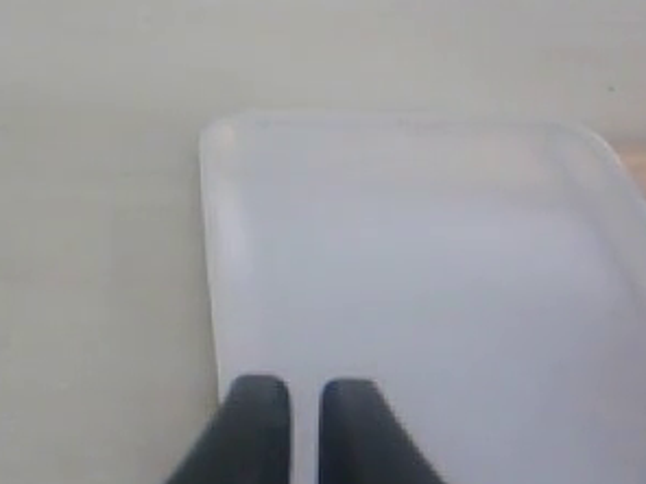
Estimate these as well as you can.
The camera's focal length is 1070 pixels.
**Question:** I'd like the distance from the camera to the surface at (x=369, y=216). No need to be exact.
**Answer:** about 46 centimeters

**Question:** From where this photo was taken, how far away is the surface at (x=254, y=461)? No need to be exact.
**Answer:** about 10 centimeters

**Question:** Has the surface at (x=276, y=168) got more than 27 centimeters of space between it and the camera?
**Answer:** yes

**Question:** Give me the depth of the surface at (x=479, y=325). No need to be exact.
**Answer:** about 41 centimeters

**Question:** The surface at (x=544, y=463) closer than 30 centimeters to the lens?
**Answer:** no

